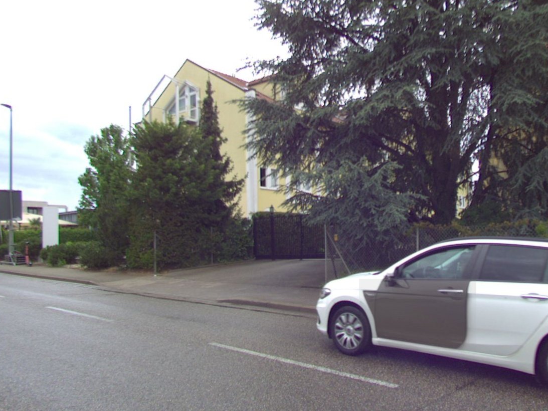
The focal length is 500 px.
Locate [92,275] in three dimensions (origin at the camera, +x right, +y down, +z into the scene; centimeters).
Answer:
(-719, 274, 2072)

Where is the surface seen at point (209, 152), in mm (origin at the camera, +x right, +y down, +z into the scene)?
(-2787, -2263, 22669)

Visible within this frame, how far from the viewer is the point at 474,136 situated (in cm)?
1112

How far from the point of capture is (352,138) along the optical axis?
12.3 m

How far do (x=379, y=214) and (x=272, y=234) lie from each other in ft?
39.7

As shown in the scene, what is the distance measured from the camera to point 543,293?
4.47 metres

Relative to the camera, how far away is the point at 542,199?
1425 cm

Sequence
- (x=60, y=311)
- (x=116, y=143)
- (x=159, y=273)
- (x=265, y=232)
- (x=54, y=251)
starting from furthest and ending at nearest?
(x=116, y=143) → (x=54, y=251) → (x=265, y=232) → (x=159, y=273) → (x=60, y=311)

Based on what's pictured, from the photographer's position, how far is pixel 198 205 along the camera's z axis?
20517mm

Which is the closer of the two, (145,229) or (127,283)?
(127,283)

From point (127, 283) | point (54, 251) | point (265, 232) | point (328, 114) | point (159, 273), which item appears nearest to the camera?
point (328, 114)

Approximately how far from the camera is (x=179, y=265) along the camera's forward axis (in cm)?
1966

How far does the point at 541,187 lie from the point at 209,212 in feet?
45.9

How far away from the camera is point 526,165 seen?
543 inches

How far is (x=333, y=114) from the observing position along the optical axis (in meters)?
12.1

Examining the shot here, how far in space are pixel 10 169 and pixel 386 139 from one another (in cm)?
2268

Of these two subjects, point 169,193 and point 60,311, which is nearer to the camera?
point 60,311

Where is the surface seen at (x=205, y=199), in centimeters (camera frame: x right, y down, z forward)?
(-274, -24, 2072)

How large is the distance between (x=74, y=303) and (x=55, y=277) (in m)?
9.24

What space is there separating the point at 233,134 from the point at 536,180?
1034 inches

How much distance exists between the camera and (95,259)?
71.2 feet

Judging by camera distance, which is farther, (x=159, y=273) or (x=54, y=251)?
(x=54, y=251)

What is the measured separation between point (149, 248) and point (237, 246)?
402 centimetres
